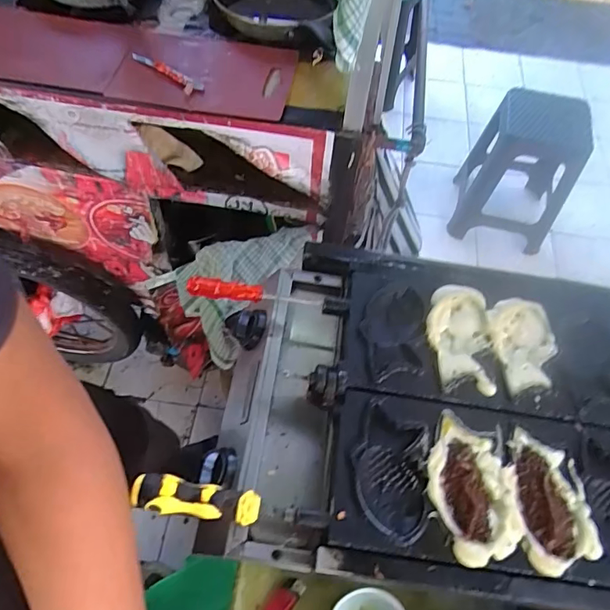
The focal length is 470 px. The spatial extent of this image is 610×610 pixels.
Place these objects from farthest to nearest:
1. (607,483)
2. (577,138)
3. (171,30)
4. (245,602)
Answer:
(577,138)
(171,30)
(245,602)
(607,483)

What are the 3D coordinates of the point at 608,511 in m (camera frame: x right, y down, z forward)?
(0.311, 0.212, 0.487)

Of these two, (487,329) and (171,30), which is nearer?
(487,329)

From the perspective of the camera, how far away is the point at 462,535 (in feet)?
1.48

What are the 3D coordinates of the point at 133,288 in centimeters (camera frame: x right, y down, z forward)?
(-43.3, -4.0, 119.6)

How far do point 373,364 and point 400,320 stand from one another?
70 millimetres

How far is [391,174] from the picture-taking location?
1125 mm

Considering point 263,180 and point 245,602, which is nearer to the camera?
point 245,602

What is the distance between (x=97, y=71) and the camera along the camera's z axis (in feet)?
2.54

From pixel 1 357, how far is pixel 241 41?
73.2 centimetres

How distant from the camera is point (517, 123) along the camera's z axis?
155.3cm

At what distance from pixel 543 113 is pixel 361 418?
1.42 m

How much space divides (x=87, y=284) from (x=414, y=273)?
2.608 feet

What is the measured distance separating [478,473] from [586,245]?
1567 mm

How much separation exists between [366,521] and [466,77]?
7.979 feet

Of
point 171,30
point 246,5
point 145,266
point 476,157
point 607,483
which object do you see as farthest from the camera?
point 476,157

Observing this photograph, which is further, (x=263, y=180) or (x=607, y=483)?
(x=263, y=180)

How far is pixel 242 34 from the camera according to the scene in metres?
0.80

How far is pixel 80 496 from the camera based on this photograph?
1.099 feet

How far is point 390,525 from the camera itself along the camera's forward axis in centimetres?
45.8

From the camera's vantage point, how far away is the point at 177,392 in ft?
4.62

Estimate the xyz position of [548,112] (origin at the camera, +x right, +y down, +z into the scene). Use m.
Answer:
(0.767, -0.607, 1.492)

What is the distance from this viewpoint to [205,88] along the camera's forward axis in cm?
71.8
